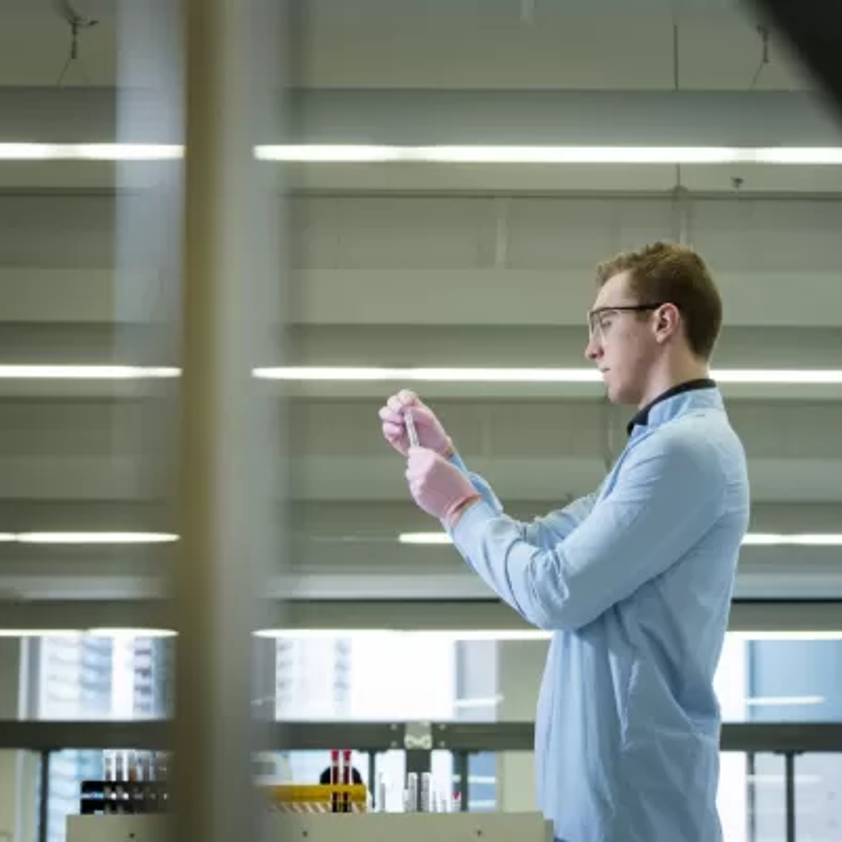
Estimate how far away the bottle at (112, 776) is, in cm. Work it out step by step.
Edges: (112, 750), (107, 814)
True size ≈ 9.1 cm
Size in pixels = √((112 - 107)² + (814 - 750)²) = 64 px
Focal length ≈ 2000 px
Depth = focal length × true size / size in pixels = 2000 × 9.1 / 64 = 284.4 cm
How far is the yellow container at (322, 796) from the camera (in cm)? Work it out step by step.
Edges: (266, 797), (368, 797)
True size ≈ 14.3 cm
Size in pixels = 368 - 266 = 102 px
Depth = focal length × true size / size in pixels = 2000 × 14.3 / 102 = 280.4 cm
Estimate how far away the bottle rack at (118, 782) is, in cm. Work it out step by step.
Edges: (79, 784), (166, 784)
True size ≈ 12.5 cm
Size in pixels = 166 - 79 = 87 px
Depth = focal length × true size / size in pixels = 2000 × 12.5 / 87 = 287.4 cm
